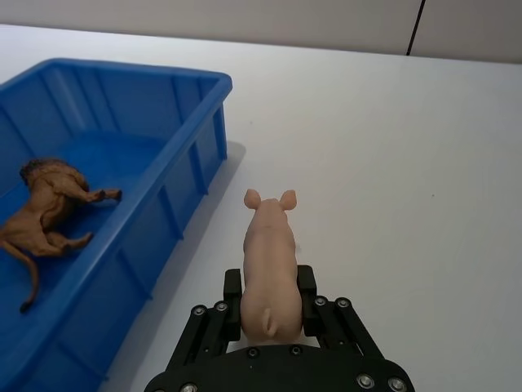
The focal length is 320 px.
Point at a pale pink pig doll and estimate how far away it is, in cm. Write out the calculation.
Pixel: (269, 260)
Opposite edges: (243, 266), (296, 266)
Size in the image = 296 − 243 = 53 px
Physical size ≈ 2.6 cm
Distance = focal length × physical size / size in the image = 320 × 2.6 / 53 = 15.7 cm
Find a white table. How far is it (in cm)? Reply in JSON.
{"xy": [391, 163], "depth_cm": 29.0}
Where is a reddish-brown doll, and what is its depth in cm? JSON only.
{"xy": [46, 208], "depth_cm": 21.7}
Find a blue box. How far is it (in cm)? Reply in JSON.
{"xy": [139, 70], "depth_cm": 27.2}
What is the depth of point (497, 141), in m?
0.308
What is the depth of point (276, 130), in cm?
33.2
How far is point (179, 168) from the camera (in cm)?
21.0
